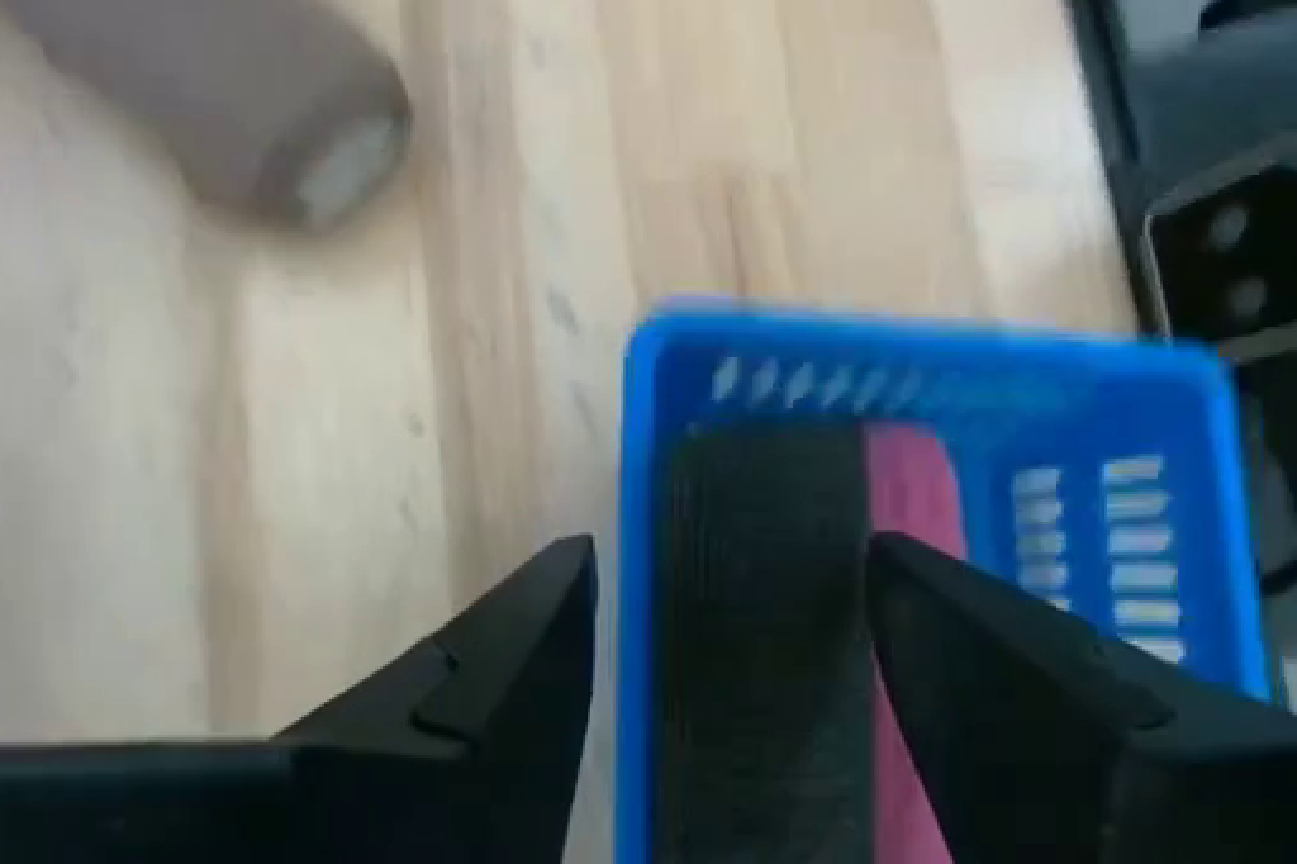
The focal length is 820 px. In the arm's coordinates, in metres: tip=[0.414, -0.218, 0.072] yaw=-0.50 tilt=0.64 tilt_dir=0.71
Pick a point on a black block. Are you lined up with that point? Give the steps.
Black block: pixel (758, 637)
Where the gripper would land if it went straight down: (708, 565)
Offset right in the picture ≈ 0.007 m
Offset up in the picture ≈ -0.010 m
Picture right, in the arm's axes = (cos(yaw), sin(yaw)) = (cos(-0.50), sin(-0.50)) = (0.878, -0.479)
Picture up, in the arm's axes = (-sin(yaw), cos(yaw)) = (0.479, 0.878)
Move = offset right × picture right + offset up × picture up = 0.007 × (0.878, -0.479) + (-0.010) × (0.479, 0.878) = (0.001, -0.012) m
Target = tip + move = (0.414, -0.218) + (0.001, -0.012) = (0.415, -0.230) m
Length of the move = √(0.001² + (-0.012)²) = 0.012 m
Lined up (within 0.02 m)? 0.012 < 0.02, so yes
